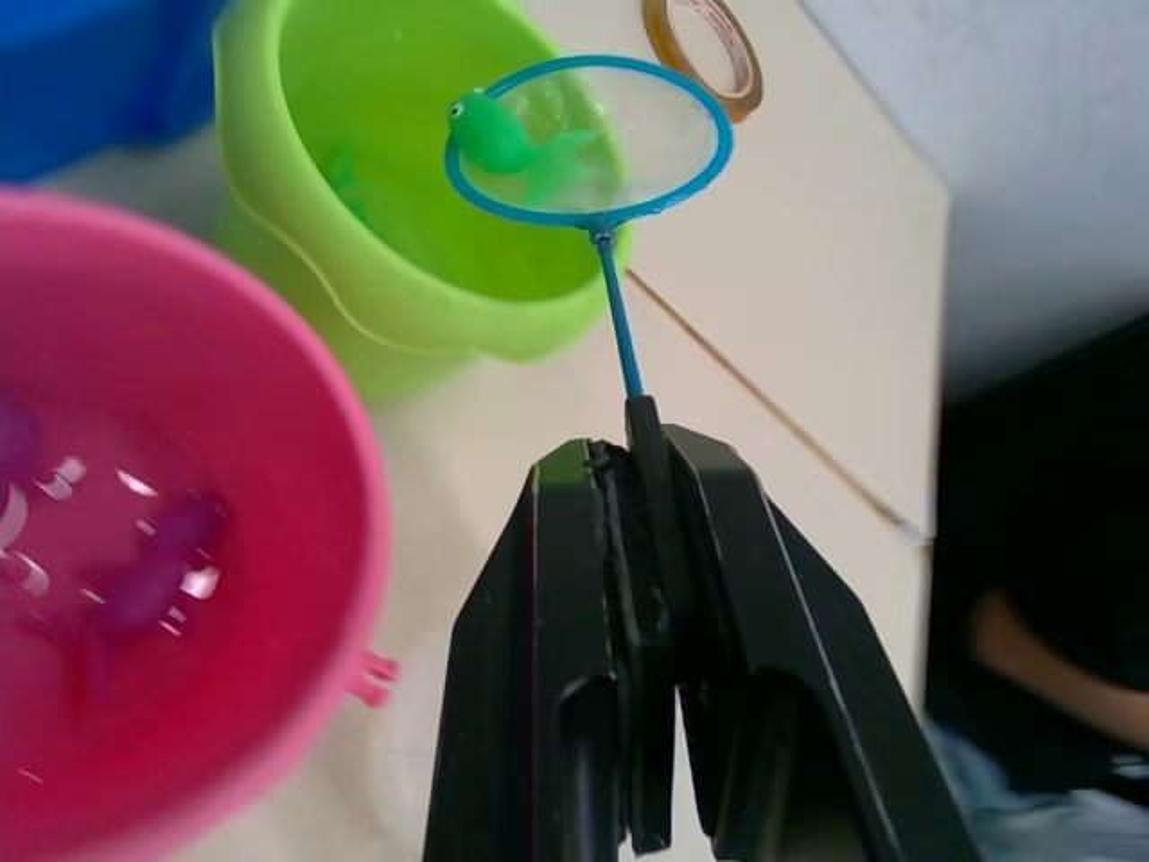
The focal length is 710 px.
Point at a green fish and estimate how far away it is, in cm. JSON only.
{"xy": [492, 139], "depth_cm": 17.6}
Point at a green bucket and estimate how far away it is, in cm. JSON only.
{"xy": [428, 288], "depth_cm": 15.8}
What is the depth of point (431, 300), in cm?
15.9
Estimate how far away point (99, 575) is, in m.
0.166
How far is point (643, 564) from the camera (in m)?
0.069
